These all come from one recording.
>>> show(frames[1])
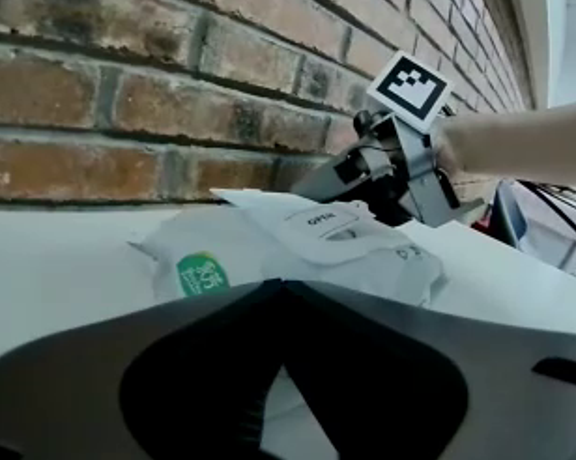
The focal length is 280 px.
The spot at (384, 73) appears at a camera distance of 22 centimeters.
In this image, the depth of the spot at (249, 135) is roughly 27 centimeters.
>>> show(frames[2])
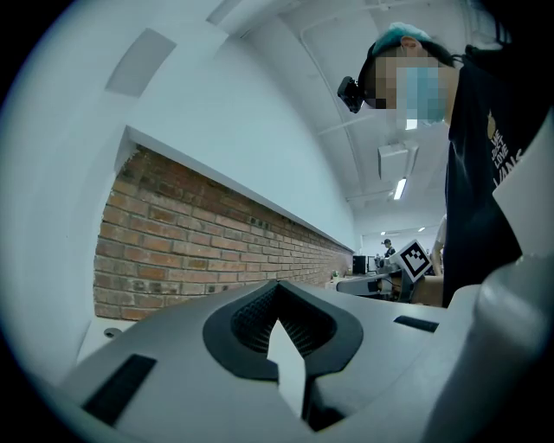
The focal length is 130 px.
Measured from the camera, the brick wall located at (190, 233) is 53 centimeters away.
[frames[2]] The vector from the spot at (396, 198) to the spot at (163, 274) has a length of 490 centimeters.
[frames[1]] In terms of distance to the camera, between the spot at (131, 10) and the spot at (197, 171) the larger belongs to the spot at (197, 171).
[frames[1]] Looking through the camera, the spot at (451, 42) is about 46 centimeters away.
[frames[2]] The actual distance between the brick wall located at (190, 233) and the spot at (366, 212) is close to 530 centimeters.
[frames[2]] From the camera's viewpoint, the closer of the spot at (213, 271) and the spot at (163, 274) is the spot at (163, 274).
